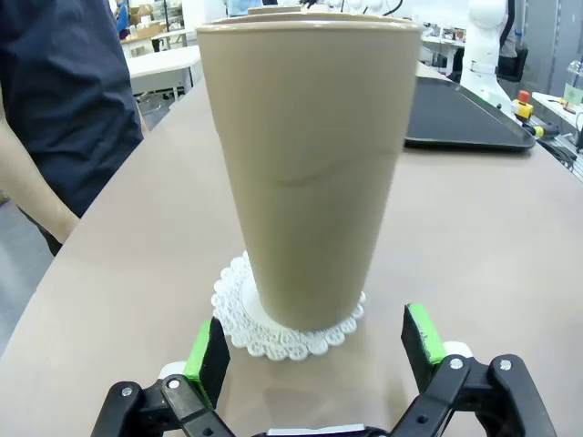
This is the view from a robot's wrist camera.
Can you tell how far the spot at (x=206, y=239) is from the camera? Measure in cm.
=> around 25.7 centimetres
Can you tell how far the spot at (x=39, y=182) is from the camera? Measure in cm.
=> around 39.5 centimetres
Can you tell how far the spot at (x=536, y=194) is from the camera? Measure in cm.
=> around 29.8 centimetres
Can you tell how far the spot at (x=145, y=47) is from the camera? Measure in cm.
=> around 340.5 centimetres
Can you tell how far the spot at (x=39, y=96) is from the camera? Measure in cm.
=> around 36.7 centimetres
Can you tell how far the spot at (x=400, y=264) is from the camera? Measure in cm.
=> around 23.0 centimetres
